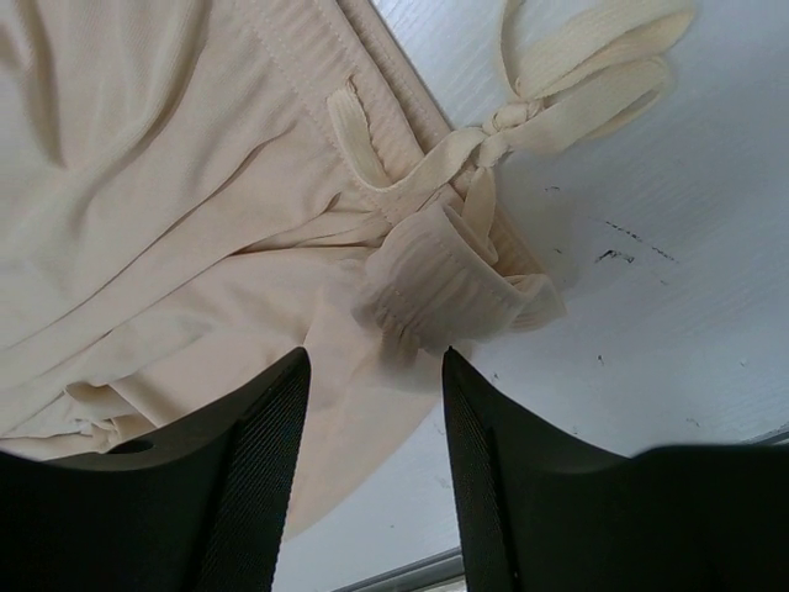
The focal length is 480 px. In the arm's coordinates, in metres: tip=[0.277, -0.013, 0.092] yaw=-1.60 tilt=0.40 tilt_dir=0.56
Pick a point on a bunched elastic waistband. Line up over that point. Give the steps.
Bunched elastic waistband: pixel (444, 290)
Going straight down, the gripper lands at: (387, 327)
Offset right in the picture ≈ 0.018 m
Offset up in the picture ≈ 0.018 m
Picture right, in the arm's axes = (cos(yaw), sin(yaw)) = (cos(-1.60), sin(-1.60)) = (-0.029, -1.000)
Picture up, in the arm's axes = (-sin(yaw), cos(yaw)) = (1.000, -0.029)
Move = offset right * picture right + offset up * picture up = 0.018 * (-0.029, -1.000) + 0.018 * (1.000, -0.029) = (0.017, -0.019) m
Goal = tip + move = (0.277, -0.013) + (0.017, -0.019) = (0.294, -0.032) m
Distance to move = sqrt(0.017^2 + (-0.019)^2) = 0.025 m
Already lined up (within 0.02 m)? 0.025 >= 0.02, so no
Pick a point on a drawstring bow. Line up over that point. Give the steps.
Drawstring bow: pixel (580, 80)
Going straight down, the gripper lands at: (387, 327)
Offset right in the picture ≈ 0.054 m
Offset up in the picture ≈ 0.071 m
Picture right, in the arm's axes = (cos(yaw), sin(yaw)) = (cos(-1.60), sin(-1.60)) = (-0.029, -1.000)
Picture up, in the arm's axes = (-sin(yaw), cos(yaw)) = (1.000, -0.029)
Move = offset right * picture right + offset up * picture up = 0.054 * (-0.029, -1.000) + 0.071 * (1.000, -0.029) = (0.069, -0.056) m
Goal = tip + move = (0.277, -0.013) + (0.069, -0.056) = (0.346, -0.069) m
Distance to move = sqrt(0.069^2 + (-0.056)^2) = 0.089 m
Already lined up (within 0.02 m)? 0.089 >= 0.02, so no
